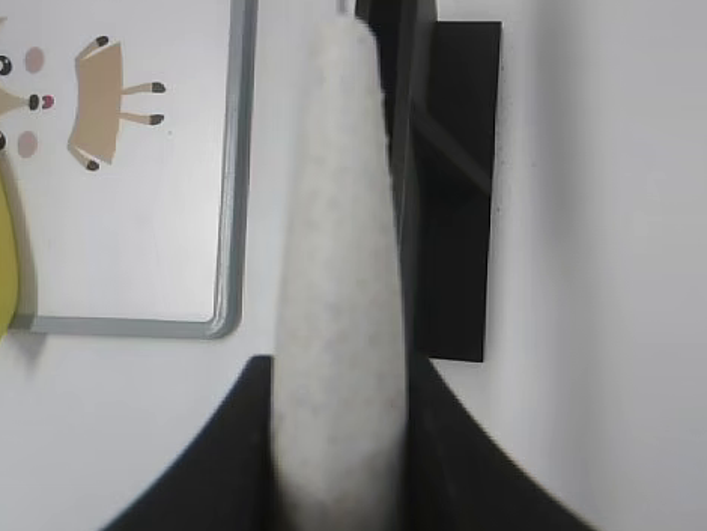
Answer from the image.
<question>Estimate, in the real 3D scene, the distance from the spot at 187,518 to the spot at 384,298. Use a full sentence.</question>
<answer>As the crow flies, the spot at 187,518 to the spot at 384,298 is 0.039 m.</answer>
<question>The spot at 158,95 — depth? Use a full sentence.</question>
<answer>The distance from the camera to the spot at 158,95 comes out to 0.354 m.</answer>
<question>What distance is the spot at 418,521 from the camera at? Use a full sentence.</question>
<answer>The range from the camera to the spot at 418,521 is 0.091 m.</answer>
<question>If I drew a straight line from the spot at 569,65 to the spot at 158,95, how long would it be? Use a full sentence.</question>
<answer>distance from the spot at 569,65 to the spot at 158,95 is roughly 0.192 m</answer>
<question>how much further back is the spot at 569,65 compared to the spot at 384,298
Use a full sentence.</question>
<answer>Compared with the spot at 384,298, the spot at 569,65 is farther from the lens by 0.234 m.</answer>
<question>Tell me the distance from the camera to the spot at 254,497. Use a full sentence.</question>
<answer>The range from the camera to the spot at 254,497 is 0.082 m.</answer>
<question>Tell me the distance from the viewpoint to the spot at 596,185. Use a full sentence.</question>
<answer>The distance between the lens and the spot at 596,185 is 0.328 m.</answer>
